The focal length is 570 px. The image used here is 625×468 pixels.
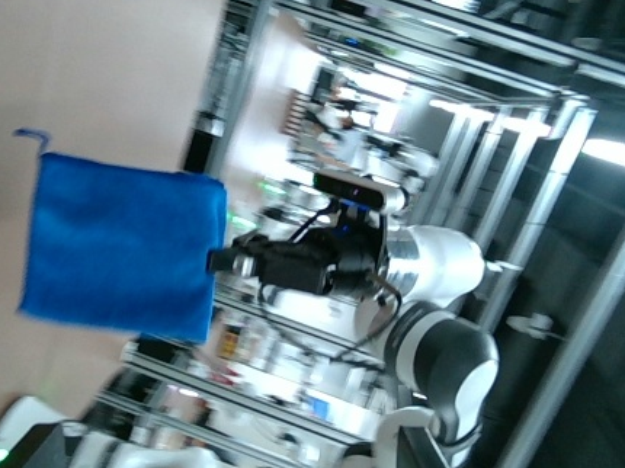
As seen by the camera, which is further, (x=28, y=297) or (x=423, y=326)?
(x=423, y=326)

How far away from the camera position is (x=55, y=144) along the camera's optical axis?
818 millimetres

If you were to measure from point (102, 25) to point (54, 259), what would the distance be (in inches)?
18.64

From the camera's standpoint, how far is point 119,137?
105.2cm

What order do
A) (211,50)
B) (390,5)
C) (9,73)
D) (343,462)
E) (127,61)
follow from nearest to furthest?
(9,73)
(343,462)
(127,61)
(390,5)
(211,50)

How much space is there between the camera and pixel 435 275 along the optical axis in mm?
689

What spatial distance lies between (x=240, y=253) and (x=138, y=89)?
25.66 inches

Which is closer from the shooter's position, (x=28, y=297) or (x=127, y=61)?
(x=28, y=297)

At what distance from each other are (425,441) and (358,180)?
479 millimetres

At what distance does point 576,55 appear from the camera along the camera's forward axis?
4.320ft

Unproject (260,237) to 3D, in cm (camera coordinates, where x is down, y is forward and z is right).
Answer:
(0.4, 57.7, -5.4)

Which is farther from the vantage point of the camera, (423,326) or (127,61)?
(127,61)

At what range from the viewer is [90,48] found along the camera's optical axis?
829 millimetres

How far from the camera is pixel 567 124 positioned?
1.849 m

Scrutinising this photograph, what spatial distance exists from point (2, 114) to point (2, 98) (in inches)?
0.81

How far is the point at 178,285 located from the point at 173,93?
2.772 ft

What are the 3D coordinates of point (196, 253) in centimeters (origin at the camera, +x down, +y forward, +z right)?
(2.0, 55.6, -11.6)

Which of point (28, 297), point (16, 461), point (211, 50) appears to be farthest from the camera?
point (211, 50)

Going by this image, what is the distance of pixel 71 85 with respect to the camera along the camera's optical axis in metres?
0.808

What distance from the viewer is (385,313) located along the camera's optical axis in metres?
0.628

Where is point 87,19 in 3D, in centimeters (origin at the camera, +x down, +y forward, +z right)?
(-31.0, 79.3, -32.5)

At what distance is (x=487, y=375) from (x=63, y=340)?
0.822m

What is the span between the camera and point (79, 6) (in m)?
0.759
